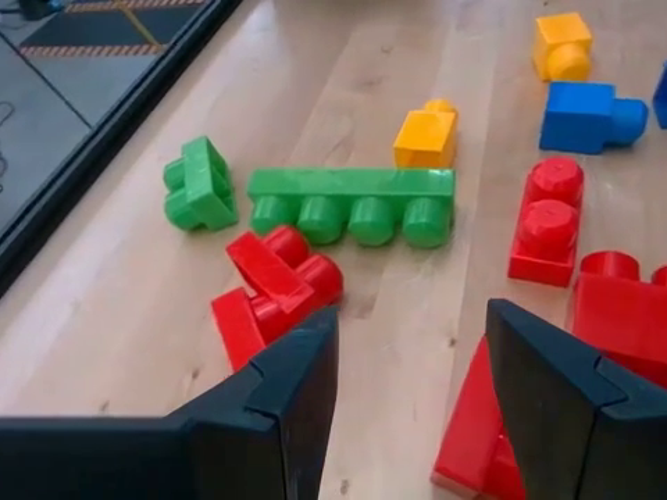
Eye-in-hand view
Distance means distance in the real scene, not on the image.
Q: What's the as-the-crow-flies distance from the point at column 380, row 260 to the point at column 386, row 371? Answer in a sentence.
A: The point at column 380, row 260 and the point at column 386, row 371 sit about 69 mm from each other.
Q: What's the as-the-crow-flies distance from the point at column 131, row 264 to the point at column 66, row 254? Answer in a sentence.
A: The point at column 131, row 264 and the point at column 66, row 254 sit about 58 mm from each other.
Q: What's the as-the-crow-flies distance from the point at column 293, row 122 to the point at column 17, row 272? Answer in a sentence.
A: The point at column 293, row 122 and the point at column 17, row 272 sit about 225 mm from each other.
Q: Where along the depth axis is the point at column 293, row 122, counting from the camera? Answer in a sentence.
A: The point at column 293, row 122 is at a depth of 366 mm.
